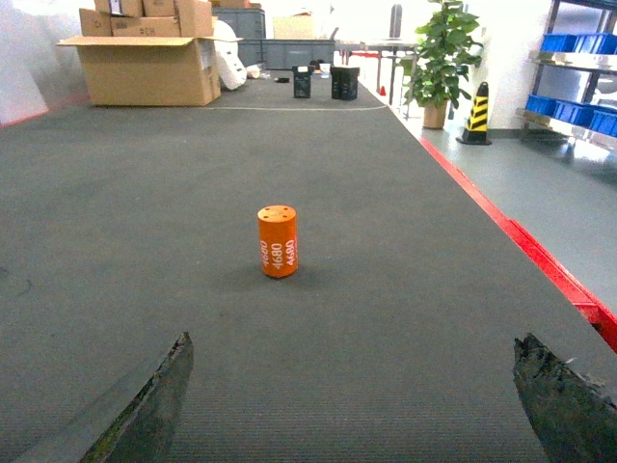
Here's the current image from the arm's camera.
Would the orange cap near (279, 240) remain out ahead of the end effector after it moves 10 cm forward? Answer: Yes.
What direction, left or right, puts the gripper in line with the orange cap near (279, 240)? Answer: Hmm, left.
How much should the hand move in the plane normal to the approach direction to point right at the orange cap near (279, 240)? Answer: The gripper should go 5.3 cm left and 15.1 cm down.
